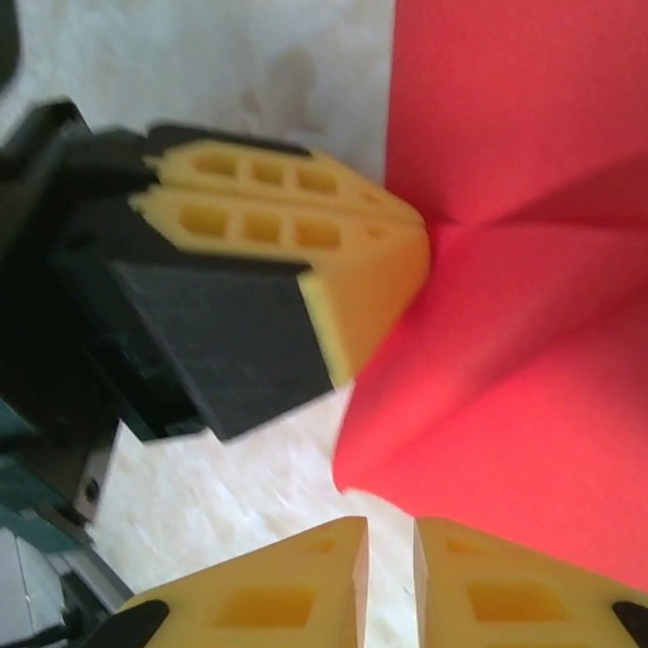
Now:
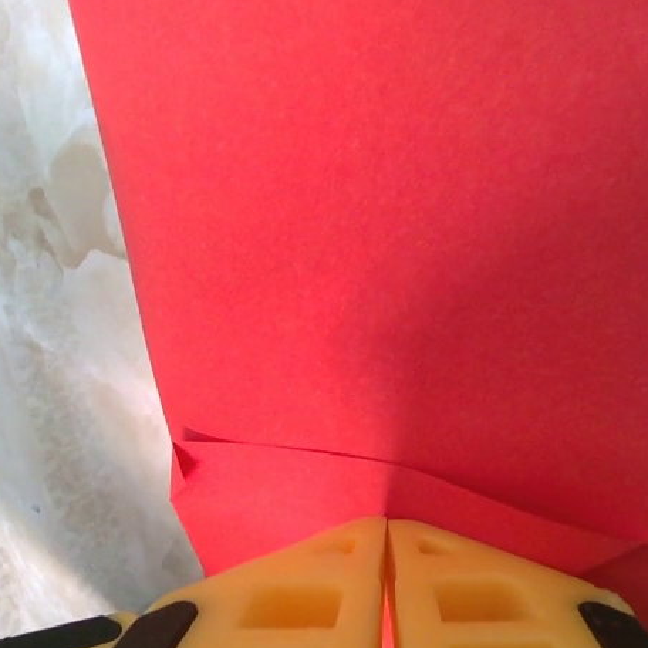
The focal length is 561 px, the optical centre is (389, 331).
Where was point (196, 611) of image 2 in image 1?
on the gripper
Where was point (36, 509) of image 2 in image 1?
hidden
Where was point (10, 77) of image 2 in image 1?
[244, 8]
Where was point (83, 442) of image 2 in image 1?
hidden
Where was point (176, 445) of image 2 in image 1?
hidden
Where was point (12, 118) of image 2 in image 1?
[238, 40]
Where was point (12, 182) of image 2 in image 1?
[228, 90]
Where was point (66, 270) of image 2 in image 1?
hidden
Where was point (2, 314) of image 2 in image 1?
hidden
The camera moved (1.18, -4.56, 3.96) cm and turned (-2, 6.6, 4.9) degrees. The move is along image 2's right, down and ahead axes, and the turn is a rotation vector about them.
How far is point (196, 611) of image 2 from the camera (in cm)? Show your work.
In image 1: it moves with the camera, so can't triangulate
Depth by eye ≈ 6.2 cm
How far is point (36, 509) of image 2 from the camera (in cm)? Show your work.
In image 1: hidden, so can't triangulate
Depth by eye ≈ 19.7 cm
